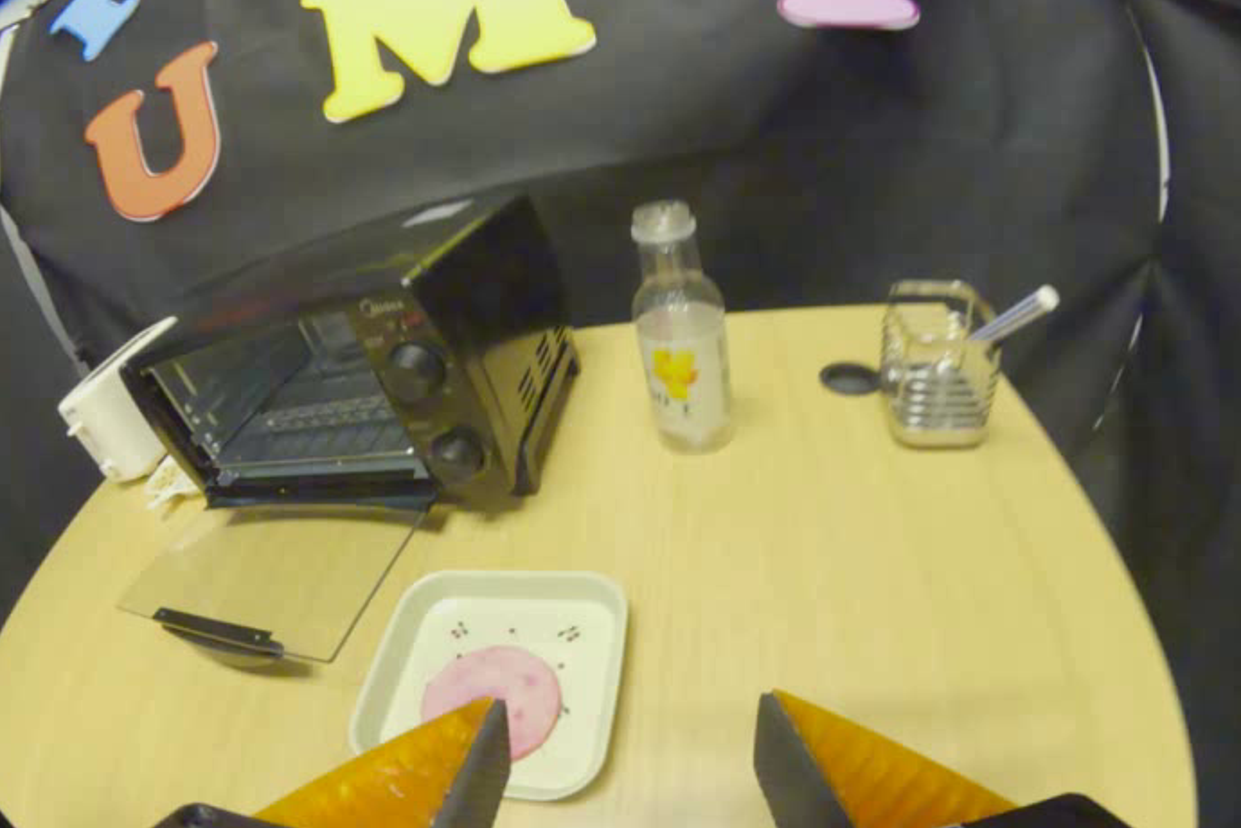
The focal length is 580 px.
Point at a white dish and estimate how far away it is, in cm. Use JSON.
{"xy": [466, 611], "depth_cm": 34.4}
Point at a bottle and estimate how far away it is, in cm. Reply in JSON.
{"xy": [675, 305], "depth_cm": 34.5}
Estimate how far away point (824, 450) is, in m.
0.395
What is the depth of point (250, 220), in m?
0.618
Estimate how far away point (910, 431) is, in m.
0.369
